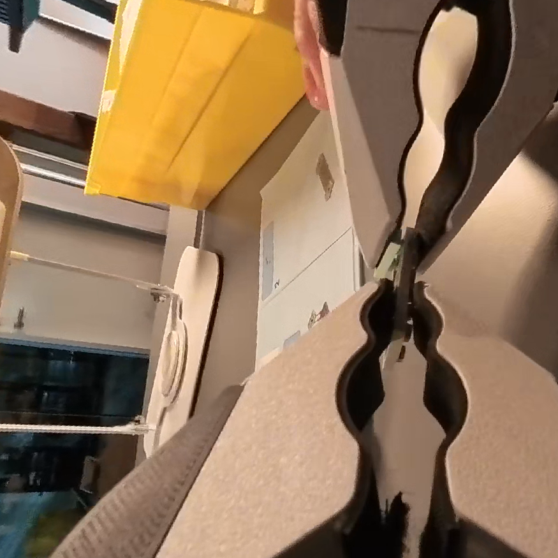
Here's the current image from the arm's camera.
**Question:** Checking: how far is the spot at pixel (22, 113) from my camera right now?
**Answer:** About 2.948 m.

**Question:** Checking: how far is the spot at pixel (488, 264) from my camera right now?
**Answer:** About 0.166 m.

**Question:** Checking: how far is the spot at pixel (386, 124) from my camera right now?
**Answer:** About 0.132 m.

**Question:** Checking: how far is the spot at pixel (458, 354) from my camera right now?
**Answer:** About 0.098 m.

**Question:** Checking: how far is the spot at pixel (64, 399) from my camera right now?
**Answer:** About 4.449 m.

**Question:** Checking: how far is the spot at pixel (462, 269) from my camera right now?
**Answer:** About 0.178 m.

